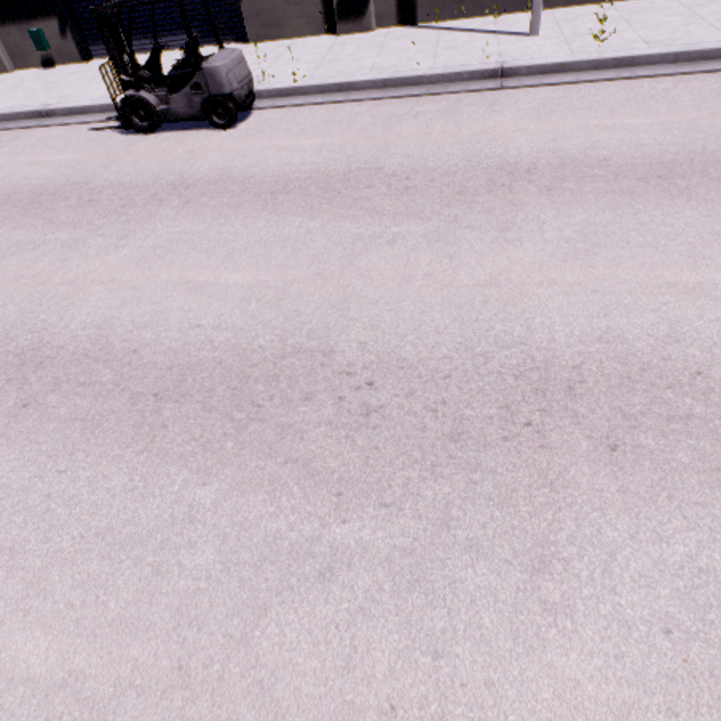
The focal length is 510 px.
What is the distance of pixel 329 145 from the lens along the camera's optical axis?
8041 millimetres

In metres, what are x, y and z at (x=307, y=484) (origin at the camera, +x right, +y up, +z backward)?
(-0.41, -0.89, -3.86)

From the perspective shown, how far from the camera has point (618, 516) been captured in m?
3.47

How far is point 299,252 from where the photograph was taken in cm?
597

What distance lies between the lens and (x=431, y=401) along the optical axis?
14.0ft

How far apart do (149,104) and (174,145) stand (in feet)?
3.43

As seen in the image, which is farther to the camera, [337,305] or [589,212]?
[589,212]

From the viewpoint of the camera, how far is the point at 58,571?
11.8 ft

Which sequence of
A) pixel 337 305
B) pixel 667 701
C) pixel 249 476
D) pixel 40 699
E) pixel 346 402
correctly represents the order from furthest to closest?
1. pixel 337 305
2. pixel 346 402
3. pixel 249 476
4. pixel 40 699
5. pixel 667 701

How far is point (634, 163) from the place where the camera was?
6.50 meters

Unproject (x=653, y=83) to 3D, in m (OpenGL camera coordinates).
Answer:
(4.82, 4.59, -8.21)

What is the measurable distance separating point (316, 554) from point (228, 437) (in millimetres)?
1241

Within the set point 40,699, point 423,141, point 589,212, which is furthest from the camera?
point 423,141

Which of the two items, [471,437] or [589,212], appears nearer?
[471,437]

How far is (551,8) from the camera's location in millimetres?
11289

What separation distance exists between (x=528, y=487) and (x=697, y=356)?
75.0 inches

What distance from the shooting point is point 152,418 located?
4.45 metres

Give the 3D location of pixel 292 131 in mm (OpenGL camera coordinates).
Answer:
(-1225, 4103, -8667)

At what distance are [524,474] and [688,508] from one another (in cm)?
98

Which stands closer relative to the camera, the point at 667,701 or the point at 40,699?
the point at 667,701

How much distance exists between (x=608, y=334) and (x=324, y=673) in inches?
134

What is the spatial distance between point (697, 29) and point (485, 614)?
11.0 m

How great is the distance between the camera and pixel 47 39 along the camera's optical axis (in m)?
13.3
